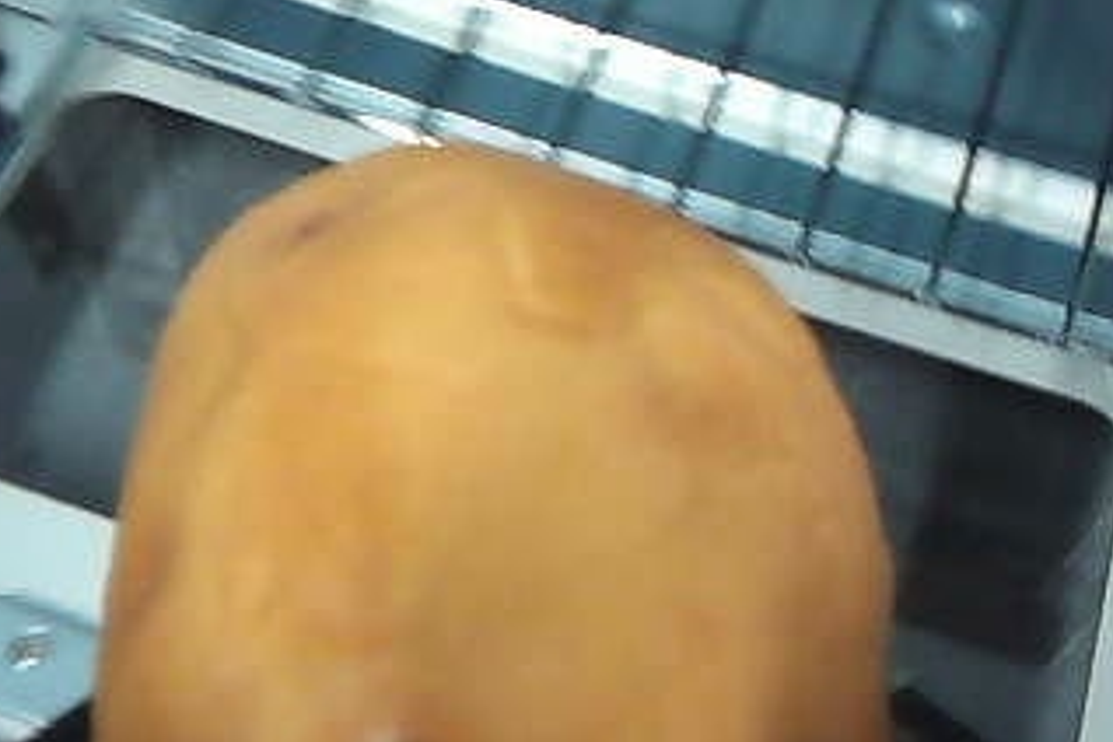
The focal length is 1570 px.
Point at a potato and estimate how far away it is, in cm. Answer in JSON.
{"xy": [505, 691], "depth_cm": 8.5}
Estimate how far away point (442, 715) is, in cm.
8.4
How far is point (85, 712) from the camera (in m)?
0.118
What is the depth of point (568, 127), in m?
0.335
